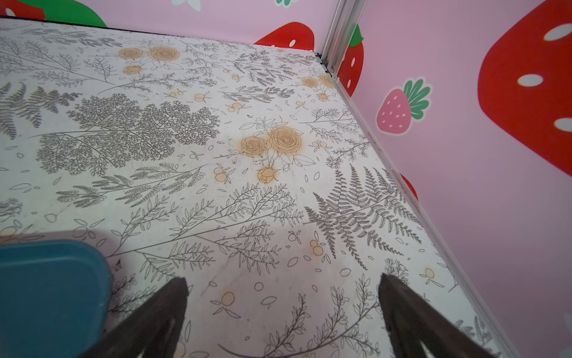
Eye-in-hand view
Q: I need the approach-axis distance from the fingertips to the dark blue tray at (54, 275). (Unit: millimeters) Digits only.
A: 22
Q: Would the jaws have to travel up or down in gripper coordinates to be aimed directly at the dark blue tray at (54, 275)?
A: down
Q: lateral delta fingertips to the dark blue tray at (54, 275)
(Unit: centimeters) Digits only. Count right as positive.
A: -14.4
